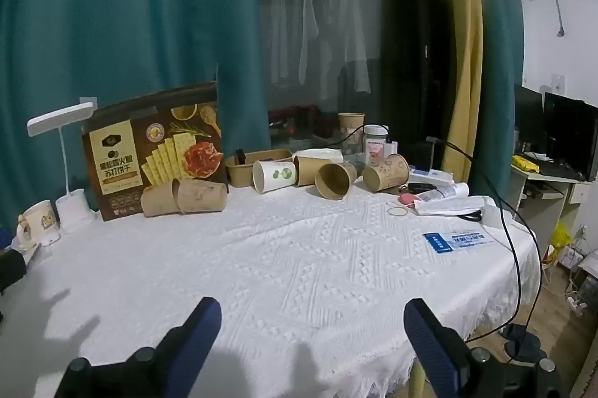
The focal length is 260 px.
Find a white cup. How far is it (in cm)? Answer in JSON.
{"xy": [269, 175], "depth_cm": 54.4}
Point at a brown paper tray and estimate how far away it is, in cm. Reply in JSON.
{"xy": [238, 173], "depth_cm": 60.0}
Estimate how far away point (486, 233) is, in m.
0.38
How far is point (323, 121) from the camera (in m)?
1.17
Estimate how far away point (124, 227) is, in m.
0.46
